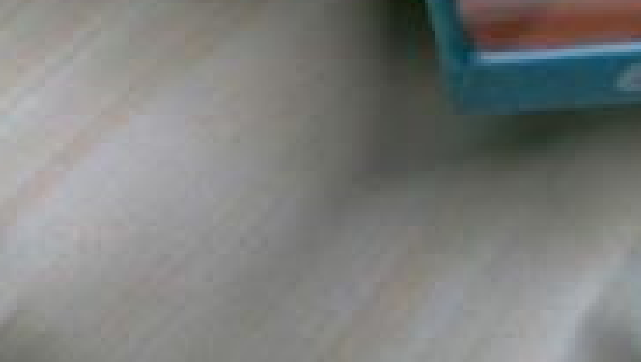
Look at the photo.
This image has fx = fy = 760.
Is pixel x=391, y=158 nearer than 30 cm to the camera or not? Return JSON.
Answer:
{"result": true}
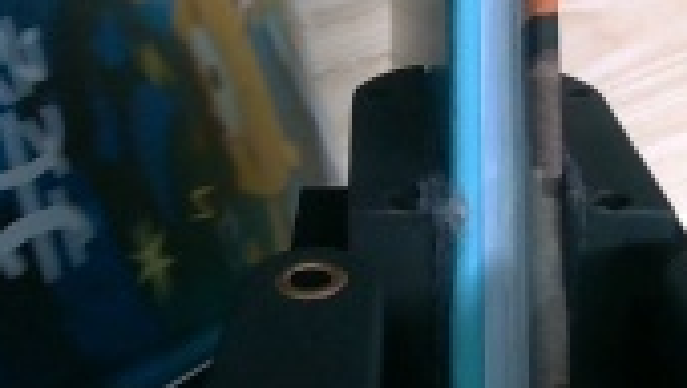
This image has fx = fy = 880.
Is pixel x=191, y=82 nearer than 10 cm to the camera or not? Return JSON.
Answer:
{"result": false}
